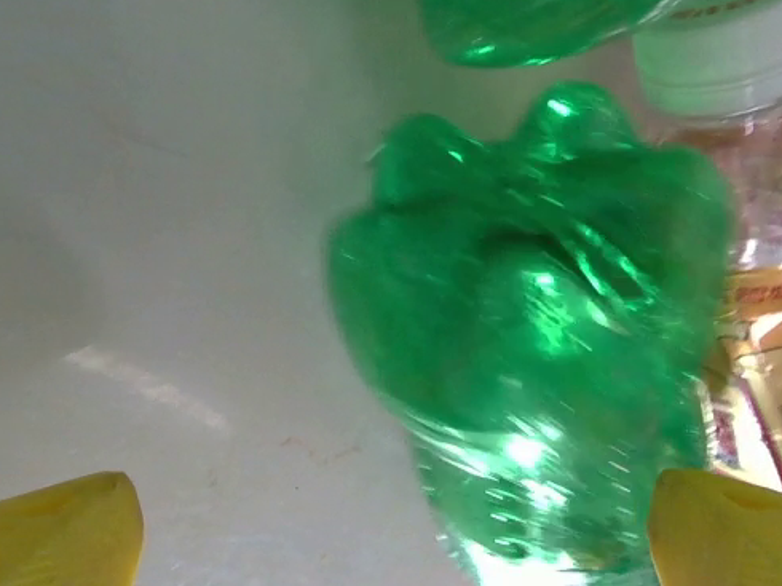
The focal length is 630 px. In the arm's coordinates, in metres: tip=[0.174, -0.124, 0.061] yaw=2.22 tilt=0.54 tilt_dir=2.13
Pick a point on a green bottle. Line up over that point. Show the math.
Green bottle: pixel (525, 285)
Where the gripper would land: (275, 349)
Offset right in the image ~ 0.027 m
Offset up in the image ~ 0.027 m
Image right, in the arm's axes = (cos(yaw), sin(yaw)) = (cos(2.22), sin(2.22)) = (-0.605, 0.797)
Image up, in the arm's axes = (-sin(yaw), cos(yaw)) = (-0.797, -0.605)
Move = offset right * image right + offset up * image up = 0.027 * (-0.605, 0.797) + 0.027 * (-0.797, -0.605) = (-0.038, 0.005) m
New position = tip + move = (0.174, -0.124) + (-0.038, 0.005) = (0.136, -0.119) m
Length of the move = sqrt((-0.038)**2 + 0.005**2) = 0.038 m
Already lined up (within 0.02 m)? 0.038 >= 0.02, so no
